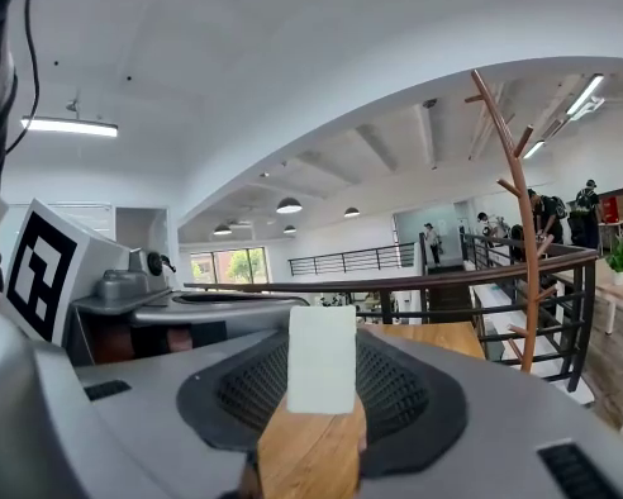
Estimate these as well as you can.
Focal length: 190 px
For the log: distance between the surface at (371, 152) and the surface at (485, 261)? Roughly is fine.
3.7 meters.
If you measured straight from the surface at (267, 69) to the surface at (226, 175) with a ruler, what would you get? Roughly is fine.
1.3 meters.
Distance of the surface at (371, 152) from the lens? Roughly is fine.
4.4 meters.
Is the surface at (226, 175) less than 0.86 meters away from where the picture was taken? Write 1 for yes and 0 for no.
0
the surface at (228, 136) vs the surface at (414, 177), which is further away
The surface at (414, 177).
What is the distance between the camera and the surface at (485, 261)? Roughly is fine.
3.0 meters.
